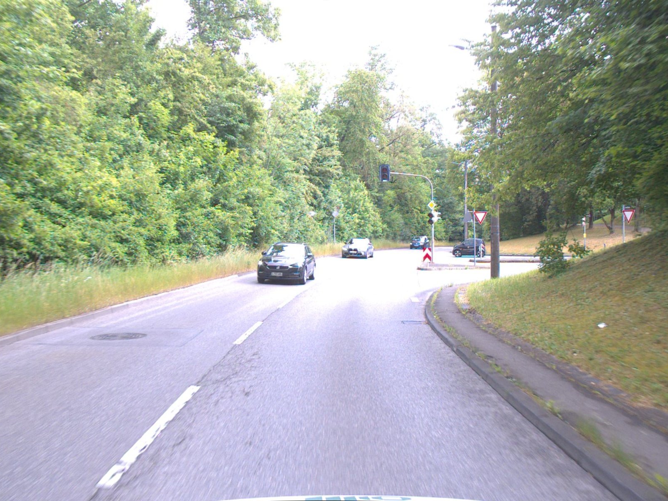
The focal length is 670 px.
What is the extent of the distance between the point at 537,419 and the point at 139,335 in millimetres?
7362

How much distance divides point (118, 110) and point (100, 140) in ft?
4.09

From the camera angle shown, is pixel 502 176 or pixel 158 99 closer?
pixel 502 176

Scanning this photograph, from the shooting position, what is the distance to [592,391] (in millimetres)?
6757

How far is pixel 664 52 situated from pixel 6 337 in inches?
369

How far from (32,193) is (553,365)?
13098mm

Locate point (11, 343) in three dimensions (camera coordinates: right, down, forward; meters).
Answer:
(-4.71, 1.30, 9.79)

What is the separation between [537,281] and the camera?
16.6 meters

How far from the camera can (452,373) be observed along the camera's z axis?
8.50 metres

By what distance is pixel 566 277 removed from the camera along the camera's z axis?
14.3 meters

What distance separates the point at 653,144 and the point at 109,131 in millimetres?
18016

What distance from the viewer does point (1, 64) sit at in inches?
423

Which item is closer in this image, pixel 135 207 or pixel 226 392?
pixel 226 392

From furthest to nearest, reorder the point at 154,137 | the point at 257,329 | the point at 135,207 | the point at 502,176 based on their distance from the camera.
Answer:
the point at 154,137 → the point at 135,207 → the point at 502,176 → the point at 257,329

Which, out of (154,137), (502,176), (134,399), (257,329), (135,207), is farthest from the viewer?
(154,137)

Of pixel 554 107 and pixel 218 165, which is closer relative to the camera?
pixel 554 107

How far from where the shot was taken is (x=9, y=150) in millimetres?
13468

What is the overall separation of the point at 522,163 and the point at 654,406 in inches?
477

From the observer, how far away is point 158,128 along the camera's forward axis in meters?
28.4

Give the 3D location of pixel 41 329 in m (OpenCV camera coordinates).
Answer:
(-4.75, 1.23, 10.89)

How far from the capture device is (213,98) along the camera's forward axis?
29872 millimetres

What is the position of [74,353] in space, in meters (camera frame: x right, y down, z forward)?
(-3.55, 1.35, 9.17)

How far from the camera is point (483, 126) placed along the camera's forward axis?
18.3 meters
